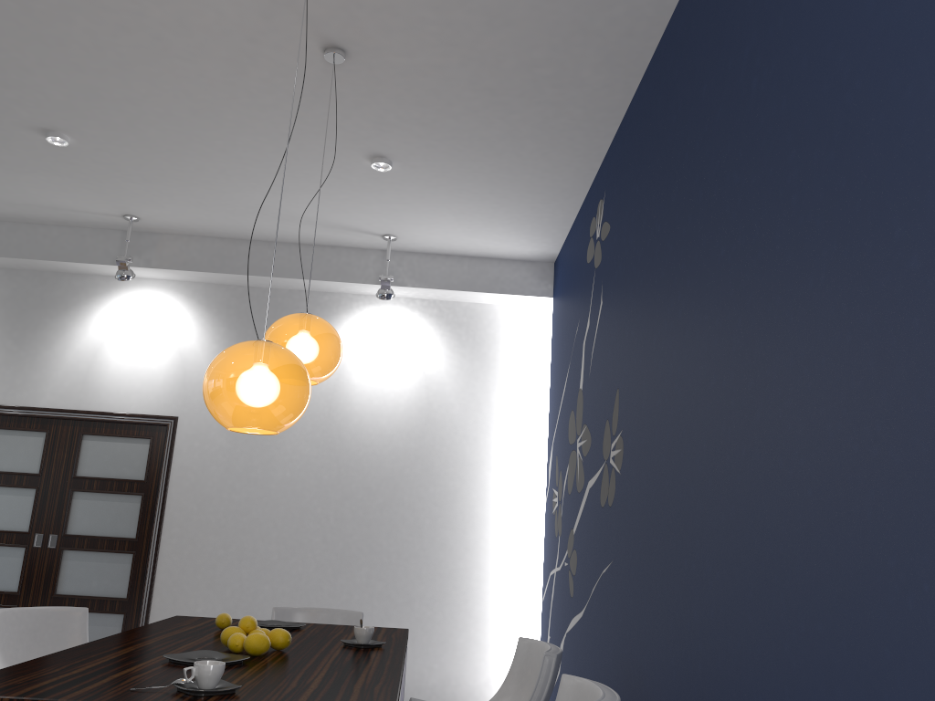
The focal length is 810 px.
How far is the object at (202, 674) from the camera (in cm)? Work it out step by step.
Edges: (183, 671), (224, 671)
Real size ≈ 10.8 cm
Apparent size = 224 − 183 = 41 px
Depth = focal length × real size ÷ apparent size = 810 × 10.8 ÷ 41 = 213.4 cm
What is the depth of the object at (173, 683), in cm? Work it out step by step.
Edges: (131, 691), (189, 679)
Real size ≈ 15.4 cm
Apparent size = √((189 − 131)² + (691 − 679)²) = 59 px
Depth = focal length × real size ÷ apparent size = 810 × 15.4 ÷ 59 = 211.4 cm
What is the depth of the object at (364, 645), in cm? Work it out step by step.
Edges: (341, 642), (384, 644)
Real size ≈ 17.0 cm
Apparent size = √((384 − 341)² + (644 − 642)²) = 43 px
Depth = focal length × real size ÷ apparent size = 810 × 17.0 ÷ 43 = 320.2 cm
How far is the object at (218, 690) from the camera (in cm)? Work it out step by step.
Edges: (176, 689), (241, 686)
Real size ≈ 17.2 cm
Apparent size = √((241 − 176)² + (689 − 686)²) = 65 px
Depth = focal length × real size ÷ apparent size = 810 × 17.2 ÷ 65 = 214.3 cm
